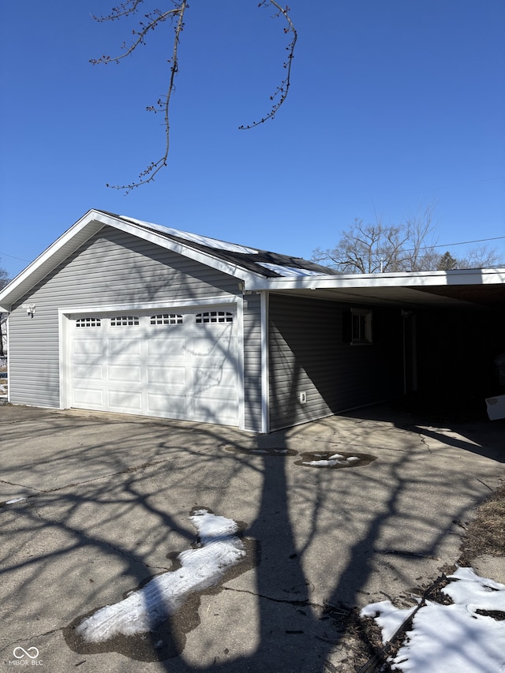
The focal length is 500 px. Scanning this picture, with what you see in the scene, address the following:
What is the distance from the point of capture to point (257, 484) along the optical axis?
217 inches

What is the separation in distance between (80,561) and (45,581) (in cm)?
33

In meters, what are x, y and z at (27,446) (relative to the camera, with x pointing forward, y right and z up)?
(7.53, -3.38, -1.64)

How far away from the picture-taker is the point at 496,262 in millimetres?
35719

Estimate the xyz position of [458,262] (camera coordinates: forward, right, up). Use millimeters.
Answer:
(37219, 15231, 5496)

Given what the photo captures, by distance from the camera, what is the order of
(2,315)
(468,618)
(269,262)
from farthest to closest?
(2,315)
(269,262)
(468,618)

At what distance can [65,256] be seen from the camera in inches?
438

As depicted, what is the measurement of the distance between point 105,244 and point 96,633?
8.75 metres

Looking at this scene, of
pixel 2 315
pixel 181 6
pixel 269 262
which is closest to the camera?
pixel 181 6

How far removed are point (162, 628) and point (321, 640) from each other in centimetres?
86

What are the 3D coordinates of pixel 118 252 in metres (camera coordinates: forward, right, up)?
(10.16, -2.71, 1.71)

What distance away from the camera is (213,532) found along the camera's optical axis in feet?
13.6

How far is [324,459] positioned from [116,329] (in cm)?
568

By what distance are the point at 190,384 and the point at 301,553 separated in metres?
5.68

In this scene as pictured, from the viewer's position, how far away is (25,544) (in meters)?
3.93

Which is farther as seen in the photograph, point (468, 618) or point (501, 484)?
point (501, 484)

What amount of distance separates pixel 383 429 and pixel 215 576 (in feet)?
19.1

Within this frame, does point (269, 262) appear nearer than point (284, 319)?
No

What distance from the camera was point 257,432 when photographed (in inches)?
320

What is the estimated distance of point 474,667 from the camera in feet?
7.70

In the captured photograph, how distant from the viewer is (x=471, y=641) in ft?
8.43

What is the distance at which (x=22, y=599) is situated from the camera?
3.11m

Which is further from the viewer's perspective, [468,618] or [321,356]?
[321,356]
